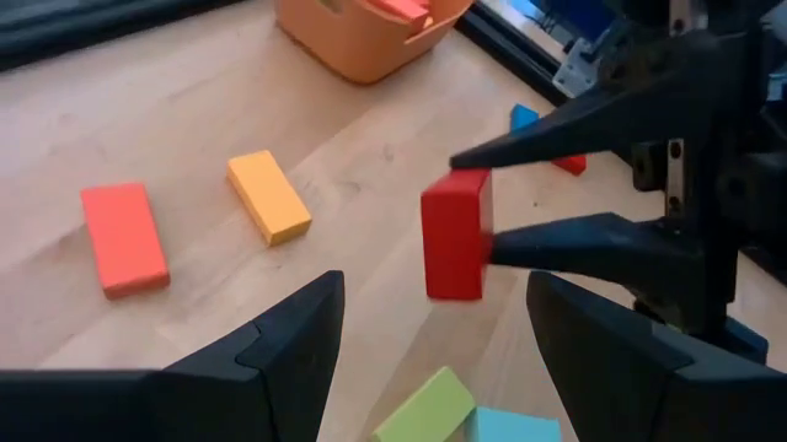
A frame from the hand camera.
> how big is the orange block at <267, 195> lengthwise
~6.4 cm
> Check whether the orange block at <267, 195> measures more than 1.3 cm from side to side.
yep
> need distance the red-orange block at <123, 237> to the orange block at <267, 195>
~8.1 cm
